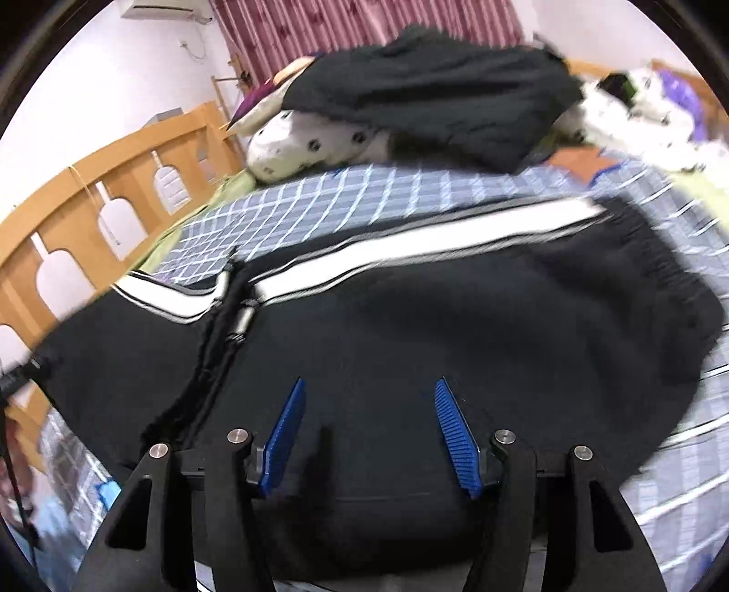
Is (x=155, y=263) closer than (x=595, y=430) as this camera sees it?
No

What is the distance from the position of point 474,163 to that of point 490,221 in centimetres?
22.9

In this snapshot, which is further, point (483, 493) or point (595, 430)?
point (595, 430)

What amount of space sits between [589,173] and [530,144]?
0.341 ft

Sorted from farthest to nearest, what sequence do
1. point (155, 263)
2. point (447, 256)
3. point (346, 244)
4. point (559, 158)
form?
1. point (155, 263)
2. point (559, 158)
3. point (346, 244)
4. point (447, 256)

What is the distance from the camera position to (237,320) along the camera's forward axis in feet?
0.718

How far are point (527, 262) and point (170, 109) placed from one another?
184.5 centimetres

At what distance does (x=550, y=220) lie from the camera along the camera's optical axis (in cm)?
17.1

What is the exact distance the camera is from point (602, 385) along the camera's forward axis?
103 millimetres

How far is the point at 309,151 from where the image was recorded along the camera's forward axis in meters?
0.512

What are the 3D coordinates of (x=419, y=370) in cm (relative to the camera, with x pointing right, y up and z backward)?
(2.7, -3.2, -14.8)

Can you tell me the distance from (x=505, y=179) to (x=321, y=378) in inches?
13.69

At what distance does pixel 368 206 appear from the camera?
14.26 inches

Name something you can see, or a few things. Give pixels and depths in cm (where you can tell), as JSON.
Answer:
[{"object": "wooden bed rail", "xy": [91, 195]}, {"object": "grey checked bedspread", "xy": [364, 191], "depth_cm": 40.2}, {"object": "black garment", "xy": [433, 91], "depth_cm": 32.9}]

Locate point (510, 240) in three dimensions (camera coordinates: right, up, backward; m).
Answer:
(0.103, 0.051, -0.182)

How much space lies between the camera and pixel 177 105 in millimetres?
1033

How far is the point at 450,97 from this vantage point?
326mm

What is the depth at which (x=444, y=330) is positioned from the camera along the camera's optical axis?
158 mm
